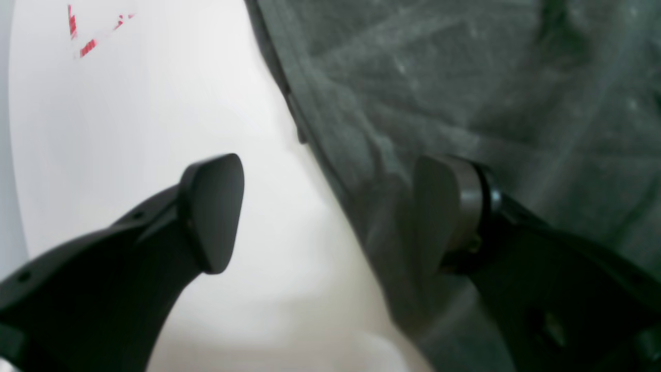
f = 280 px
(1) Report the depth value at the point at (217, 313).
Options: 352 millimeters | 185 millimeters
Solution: 185 millimeters
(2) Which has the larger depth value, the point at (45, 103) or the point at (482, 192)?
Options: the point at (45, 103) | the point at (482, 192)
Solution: the point at (45, 103)
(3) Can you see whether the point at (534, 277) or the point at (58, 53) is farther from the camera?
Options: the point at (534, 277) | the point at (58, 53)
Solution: the point at (58, 53)
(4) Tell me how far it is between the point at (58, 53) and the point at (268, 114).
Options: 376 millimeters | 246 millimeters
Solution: 246 millimeters
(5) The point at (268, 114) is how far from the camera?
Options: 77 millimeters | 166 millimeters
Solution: 166 millimeters
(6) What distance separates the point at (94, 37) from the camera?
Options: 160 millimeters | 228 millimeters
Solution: 228 millimeters
